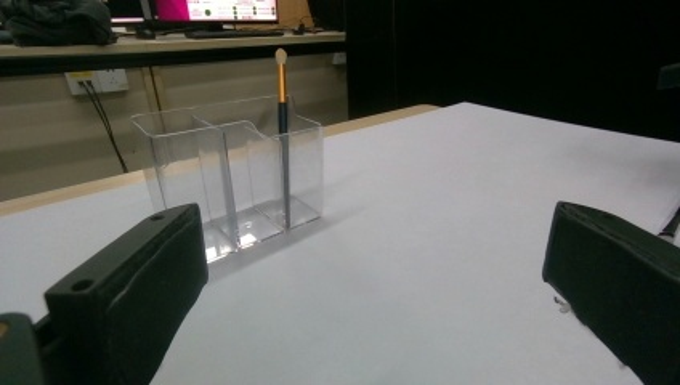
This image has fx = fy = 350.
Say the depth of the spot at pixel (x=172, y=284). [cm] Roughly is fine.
7

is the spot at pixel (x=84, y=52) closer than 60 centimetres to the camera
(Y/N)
N

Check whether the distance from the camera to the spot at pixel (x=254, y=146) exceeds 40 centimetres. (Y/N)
N

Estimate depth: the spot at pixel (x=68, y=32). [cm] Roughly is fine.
108

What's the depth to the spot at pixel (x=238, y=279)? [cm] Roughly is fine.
24

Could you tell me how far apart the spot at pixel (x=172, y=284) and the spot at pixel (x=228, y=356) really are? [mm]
139

